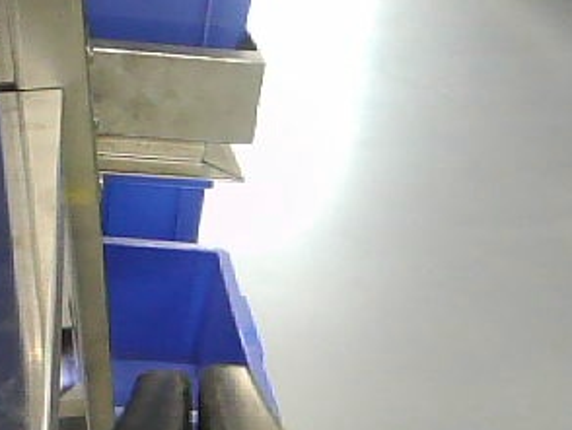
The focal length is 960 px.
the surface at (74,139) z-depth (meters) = 0.7
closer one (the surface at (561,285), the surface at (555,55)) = surface at (561,285)
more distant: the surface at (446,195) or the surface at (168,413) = surface at (446,195)
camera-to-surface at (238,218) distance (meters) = 2.1
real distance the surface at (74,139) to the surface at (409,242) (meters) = 1.4
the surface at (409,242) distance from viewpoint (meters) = 2.0
